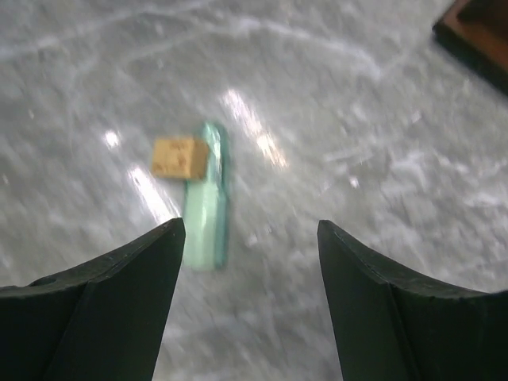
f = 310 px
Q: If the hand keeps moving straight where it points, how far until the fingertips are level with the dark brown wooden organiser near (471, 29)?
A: 102 mm
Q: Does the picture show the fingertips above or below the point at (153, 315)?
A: above
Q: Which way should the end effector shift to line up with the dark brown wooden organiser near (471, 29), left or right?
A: right
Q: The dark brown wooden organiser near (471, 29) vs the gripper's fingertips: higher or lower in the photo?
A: higher
